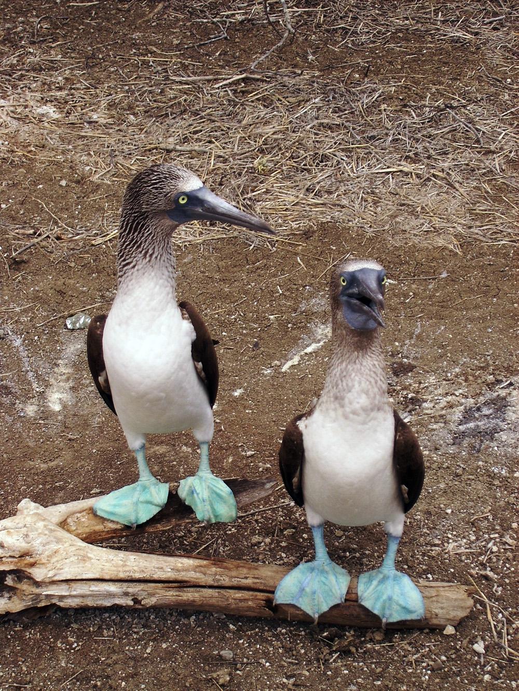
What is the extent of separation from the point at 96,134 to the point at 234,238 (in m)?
2.17

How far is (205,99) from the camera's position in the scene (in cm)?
786

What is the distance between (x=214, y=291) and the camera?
600cm

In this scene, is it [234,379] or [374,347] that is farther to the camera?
[234,379]

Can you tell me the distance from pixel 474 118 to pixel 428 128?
523mm

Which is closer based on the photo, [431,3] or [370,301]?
[370,301]

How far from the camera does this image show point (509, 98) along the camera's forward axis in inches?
305

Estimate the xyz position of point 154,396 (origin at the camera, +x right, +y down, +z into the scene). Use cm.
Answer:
(-51, 25, 359)

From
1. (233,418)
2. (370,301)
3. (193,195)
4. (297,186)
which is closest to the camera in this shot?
(370,301)

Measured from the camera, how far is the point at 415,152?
23.3ft

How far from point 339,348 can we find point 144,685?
68.2 inches

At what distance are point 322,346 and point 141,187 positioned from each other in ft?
7.33

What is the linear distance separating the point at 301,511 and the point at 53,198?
418 centimetres

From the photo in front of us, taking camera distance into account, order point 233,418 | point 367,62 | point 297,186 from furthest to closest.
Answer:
point 367,62, point 297,186, point 233,418

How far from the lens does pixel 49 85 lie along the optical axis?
8195 mm

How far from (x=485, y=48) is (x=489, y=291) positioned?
4159mm

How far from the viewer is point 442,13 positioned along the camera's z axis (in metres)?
9.01

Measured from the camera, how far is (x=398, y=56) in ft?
27.7

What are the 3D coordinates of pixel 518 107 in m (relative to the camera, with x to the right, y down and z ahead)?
(2.68, -2.48, 7.61)

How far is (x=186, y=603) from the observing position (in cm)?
343

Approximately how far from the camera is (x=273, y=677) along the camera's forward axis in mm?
3266

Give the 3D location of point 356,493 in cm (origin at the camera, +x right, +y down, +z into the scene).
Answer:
(41, 63, 311)
